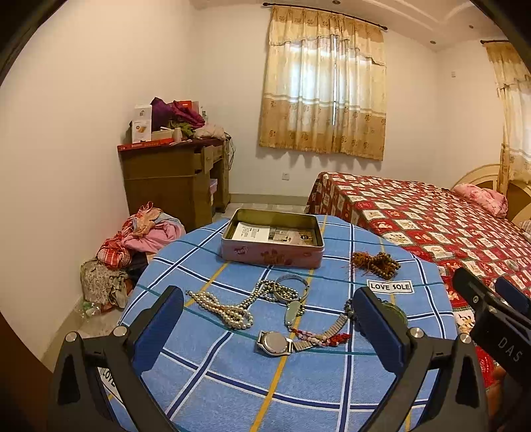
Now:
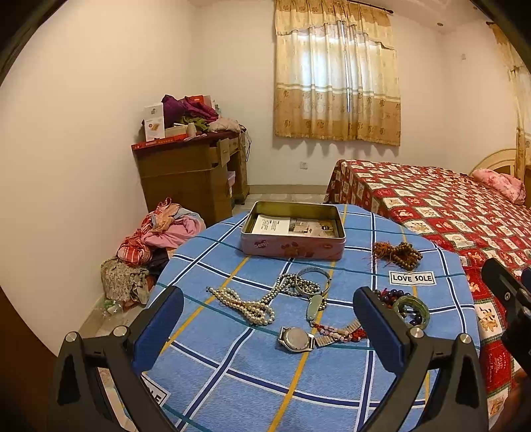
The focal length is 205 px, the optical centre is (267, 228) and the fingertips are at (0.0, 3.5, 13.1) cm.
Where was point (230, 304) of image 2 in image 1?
[209, 307]
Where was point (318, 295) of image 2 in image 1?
[296, 301]
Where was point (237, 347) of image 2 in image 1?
[216, 349]
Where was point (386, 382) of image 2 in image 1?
[368, 385]
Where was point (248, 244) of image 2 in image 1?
[228, 250]
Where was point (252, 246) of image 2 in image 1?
[232, 252]
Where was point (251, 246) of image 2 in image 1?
[231, 252]
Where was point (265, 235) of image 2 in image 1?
[245, 241]
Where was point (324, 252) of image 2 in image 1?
[303, 260]
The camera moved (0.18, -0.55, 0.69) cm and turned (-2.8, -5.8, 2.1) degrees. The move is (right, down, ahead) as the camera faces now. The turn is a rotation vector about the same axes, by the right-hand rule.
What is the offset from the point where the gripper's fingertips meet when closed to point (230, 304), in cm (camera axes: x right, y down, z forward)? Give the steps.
Same point in image 1: (209, 307)
Lens distortion: small
With the camera's turn undone = (209, 307) rotated by (2.8, 5.8, -2.1) degrees = (234, 296)
Disparity in y = 296 - 304 = -8 px, too small to triangulate
Estimated depth ≈ 28.0 cm
Right of the camera ≈ -5.4 cm
Down from the camera ≈ 10.9 cm
From the fingertips = (right, down, depth) - fingertips = (-5.4, 10.9, 28.0) - (0.0, 3.5, 13.1) = (-5.4, 7.4, 14.9) cm
Would closing now pinch that exact spot? no
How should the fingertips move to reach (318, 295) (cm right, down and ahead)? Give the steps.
Same point in image 1: (296, 301)
Lens distortion: small
With the camera's turn undone = (296, 301) rotated by (2.8, 5.8, -2.1) degrees = (319, 290)
Disparity in y = 290 - 295 = -5 px, too small to triangulate
Estimated depth ≈ 28.3 cm
Right of the camera ≈ 7.5 cm
Down from the camera ≈ 9.8 cm
From the fingertips = (right, down, depth) - fingertips = (7.5, 9.8, 28.3) - (0.0, 3.5, 13.1) = (7.5, 6.3, 15.2) cm
Would closing now pinch that exact spot? no
